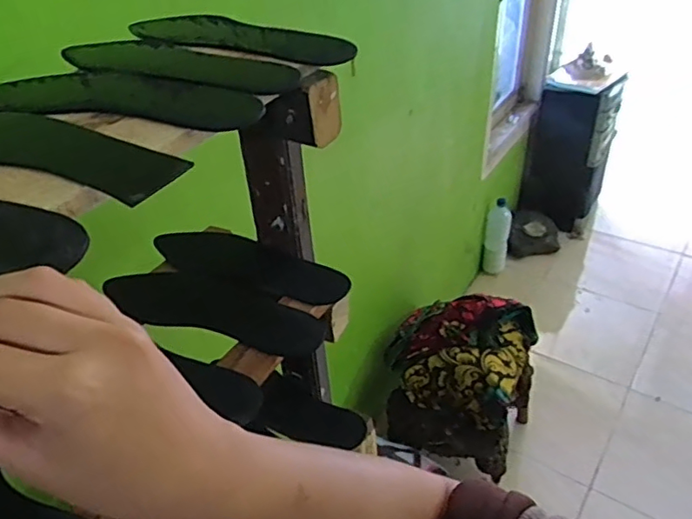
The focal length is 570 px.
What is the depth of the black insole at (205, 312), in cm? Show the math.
Endpoints: (102, 284), (325, 336)
Physical size ≈ 22.6 cm
Size in the image = √((325 − 102)² + (336 − 284)²) = 229 px
Depth = focal length × physical size / size in the image = 570 × 22.6 / 229 = 56.3 cm
